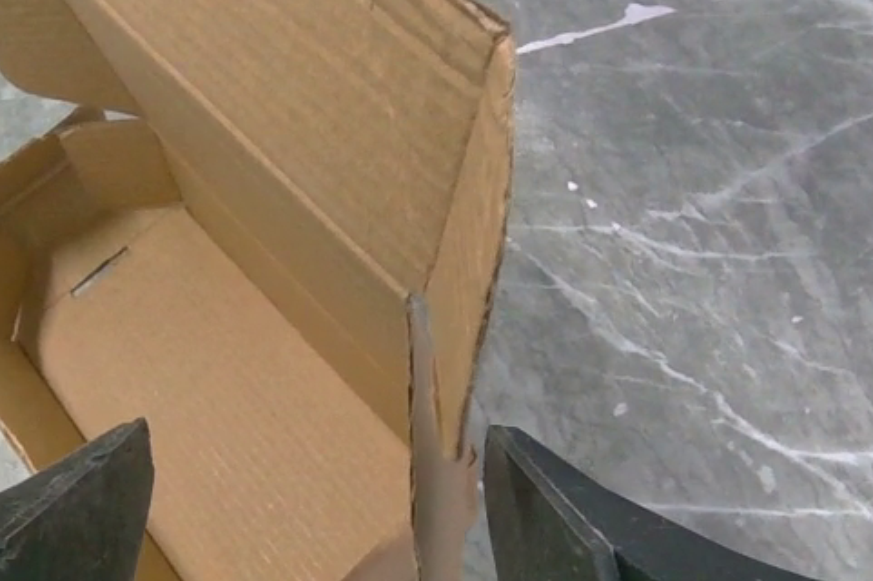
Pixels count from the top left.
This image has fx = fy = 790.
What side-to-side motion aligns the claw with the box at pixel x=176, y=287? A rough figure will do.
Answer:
6 cm left
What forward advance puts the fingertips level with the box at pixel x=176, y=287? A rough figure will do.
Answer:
14 cm
